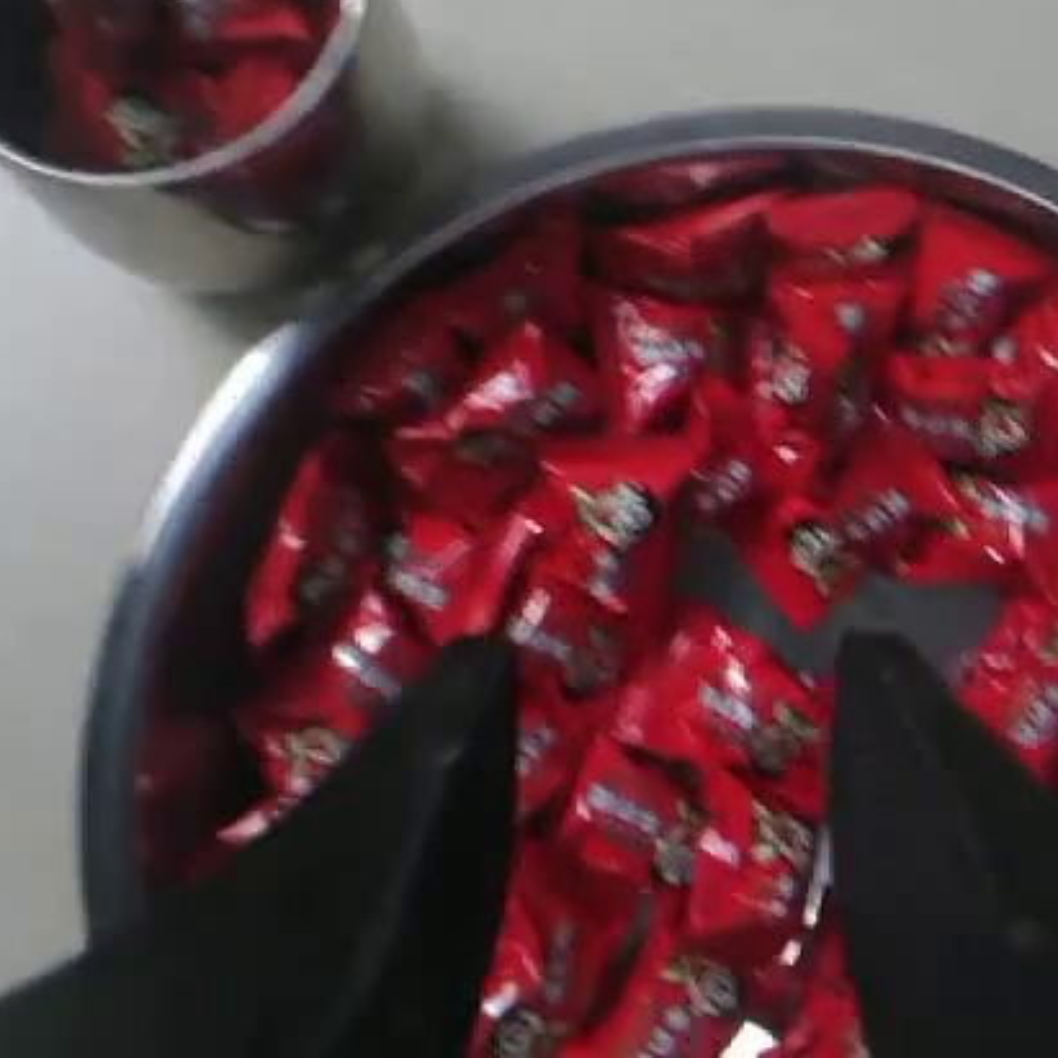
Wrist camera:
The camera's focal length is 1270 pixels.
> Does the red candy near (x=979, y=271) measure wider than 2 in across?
nope
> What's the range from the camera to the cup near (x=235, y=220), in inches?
8.2 in
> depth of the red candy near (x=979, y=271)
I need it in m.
0.249 m
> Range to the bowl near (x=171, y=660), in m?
0.221 m
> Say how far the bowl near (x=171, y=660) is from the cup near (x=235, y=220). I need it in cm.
7.7 cm
